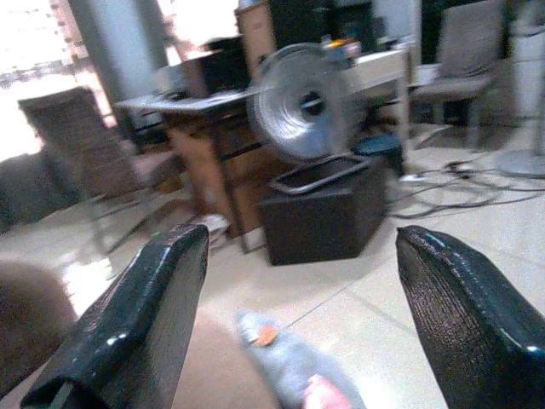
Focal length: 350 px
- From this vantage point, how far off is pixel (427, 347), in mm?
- 87 millimeters.
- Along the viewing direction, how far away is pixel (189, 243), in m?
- 0.086 meters.
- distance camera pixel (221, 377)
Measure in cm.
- 58.9 centimeters.
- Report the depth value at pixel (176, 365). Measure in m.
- 0.075 meters.
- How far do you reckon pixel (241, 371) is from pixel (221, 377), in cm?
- 4.0 centimeters.
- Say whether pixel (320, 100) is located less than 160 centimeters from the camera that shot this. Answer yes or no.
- Yes.
